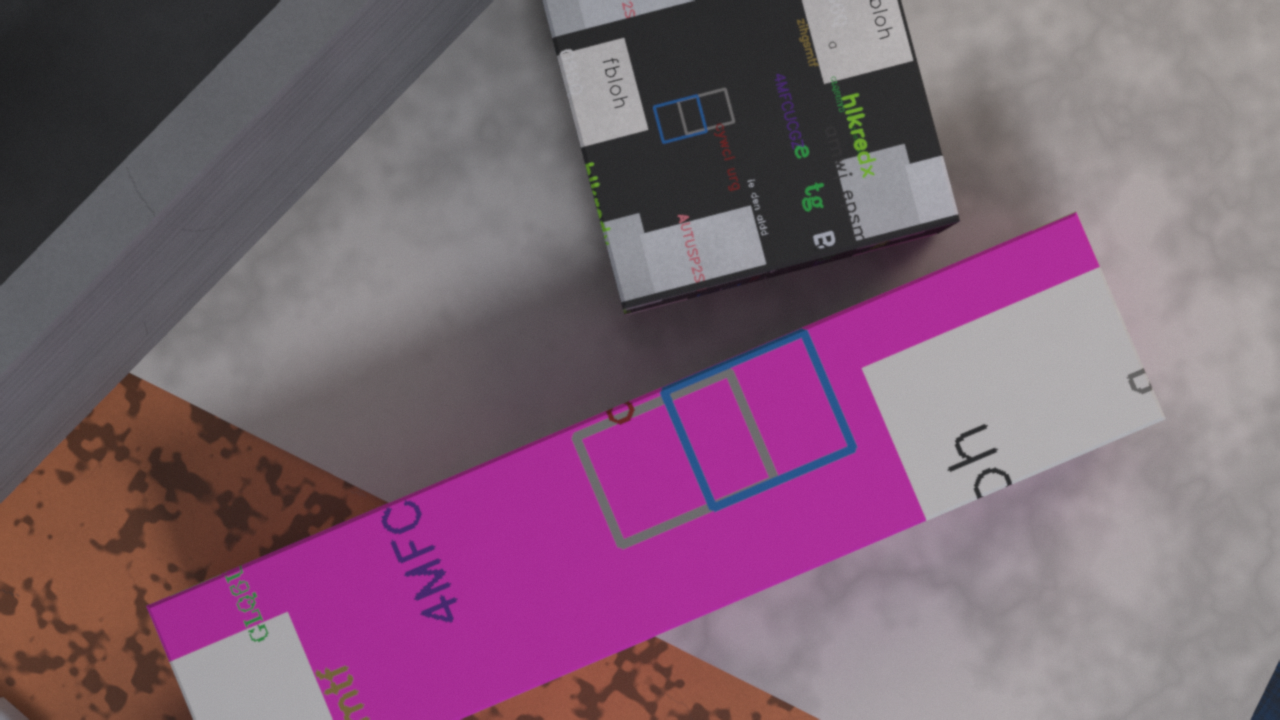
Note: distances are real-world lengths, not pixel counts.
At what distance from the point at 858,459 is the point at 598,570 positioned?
58 millimetres

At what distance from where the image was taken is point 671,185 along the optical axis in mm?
370

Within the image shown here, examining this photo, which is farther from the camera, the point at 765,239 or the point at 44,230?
the point at 44,230

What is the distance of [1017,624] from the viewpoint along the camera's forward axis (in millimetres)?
396

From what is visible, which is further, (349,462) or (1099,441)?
(349,462)

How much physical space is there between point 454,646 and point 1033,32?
0.187 metres

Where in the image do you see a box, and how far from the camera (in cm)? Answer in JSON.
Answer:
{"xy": [676, 499], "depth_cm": 36.0}

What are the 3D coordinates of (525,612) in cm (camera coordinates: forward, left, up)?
(36.0, 2.3, -5.1)

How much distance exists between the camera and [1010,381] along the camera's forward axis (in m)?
0.361

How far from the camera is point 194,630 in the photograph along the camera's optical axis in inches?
14.15

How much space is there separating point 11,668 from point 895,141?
0.227 m

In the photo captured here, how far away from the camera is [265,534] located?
39.7 centimetres

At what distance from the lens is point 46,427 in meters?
0.377

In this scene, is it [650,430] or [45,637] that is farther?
[45,637]

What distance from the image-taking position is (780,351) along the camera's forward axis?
0.361 meters

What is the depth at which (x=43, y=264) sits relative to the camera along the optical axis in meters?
0.323

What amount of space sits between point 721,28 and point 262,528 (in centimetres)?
15.0

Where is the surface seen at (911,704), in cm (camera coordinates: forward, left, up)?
(39.5, -6.1, -7.7)
